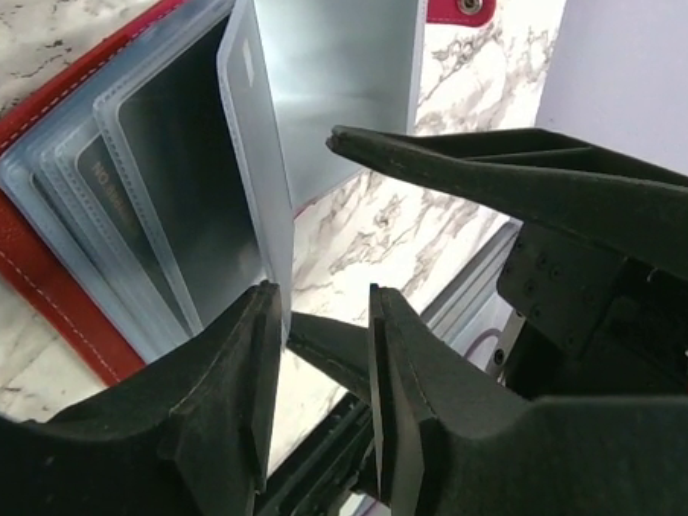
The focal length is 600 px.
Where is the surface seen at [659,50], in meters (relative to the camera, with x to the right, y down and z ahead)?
(0.266, -0.174, 0.486)

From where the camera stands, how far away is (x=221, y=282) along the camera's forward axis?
0.195 metres

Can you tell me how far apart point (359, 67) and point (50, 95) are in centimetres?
10.0

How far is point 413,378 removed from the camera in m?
0.088

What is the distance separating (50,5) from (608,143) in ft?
1.705

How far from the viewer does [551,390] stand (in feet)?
0.678

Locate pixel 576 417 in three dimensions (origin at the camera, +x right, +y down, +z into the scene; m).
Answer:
(0.013, 0.009, 0.034)

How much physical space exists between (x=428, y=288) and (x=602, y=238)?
0.306 meters

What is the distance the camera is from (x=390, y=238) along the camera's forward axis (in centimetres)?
34.8

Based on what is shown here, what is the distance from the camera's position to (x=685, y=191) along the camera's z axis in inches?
5.33

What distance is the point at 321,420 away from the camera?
1.208ft

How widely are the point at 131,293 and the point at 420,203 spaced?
23.4 cm

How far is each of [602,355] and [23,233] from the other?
160 millimetres

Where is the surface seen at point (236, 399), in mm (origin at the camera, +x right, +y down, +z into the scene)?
(-16, 21, 90)

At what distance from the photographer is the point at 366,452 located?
1.394 ft

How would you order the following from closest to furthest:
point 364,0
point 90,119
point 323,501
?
point 90,119 < point 364,0 < point 323,501

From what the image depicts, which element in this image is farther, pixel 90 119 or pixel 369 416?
pixel 369 416

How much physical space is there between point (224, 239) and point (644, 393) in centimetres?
13.0

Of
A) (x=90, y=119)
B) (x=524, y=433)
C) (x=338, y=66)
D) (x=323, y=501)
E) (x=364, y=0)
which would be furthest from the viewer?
(x=323, y=501)

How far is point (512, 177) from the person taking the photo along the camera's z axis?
0.157m

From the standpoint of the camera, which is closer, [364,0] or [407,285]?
[364,0]

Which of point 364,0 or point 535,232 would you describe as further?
point 535,232

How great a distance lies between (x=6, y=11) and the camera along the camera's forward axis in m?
0.119
